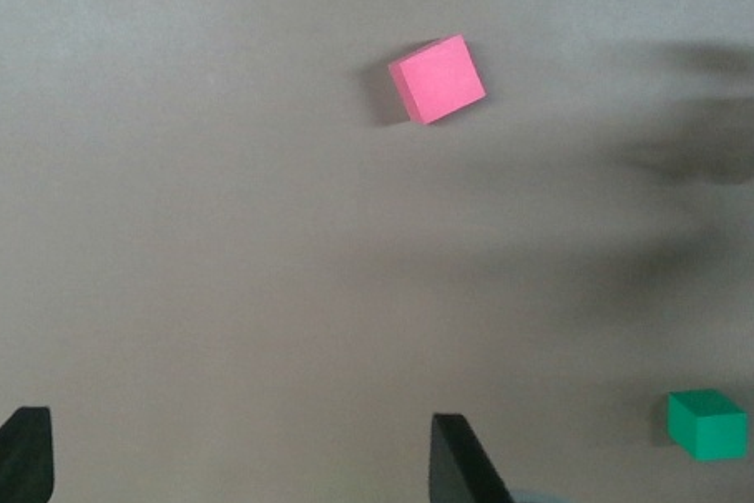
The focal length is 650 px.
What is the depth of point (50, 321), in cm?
66.7
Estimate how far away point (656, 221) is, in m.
0.645
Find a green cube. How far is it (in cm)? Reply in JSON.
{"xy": [706, 422], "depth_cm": 63.9}
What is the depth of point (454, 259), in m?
0.653
